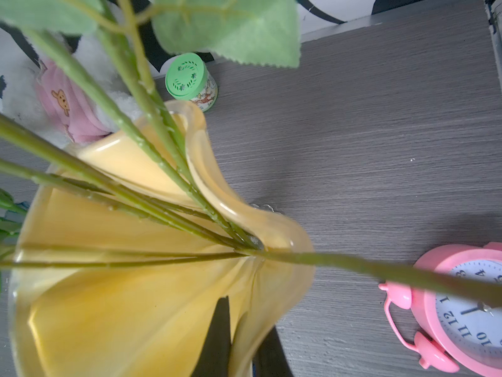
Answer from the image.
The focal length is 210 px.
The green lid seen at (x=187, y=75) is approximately 0.068 m in width.
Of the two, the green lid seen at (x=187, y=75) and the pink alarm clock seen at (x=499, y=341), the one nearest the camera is the pink alarm clock.
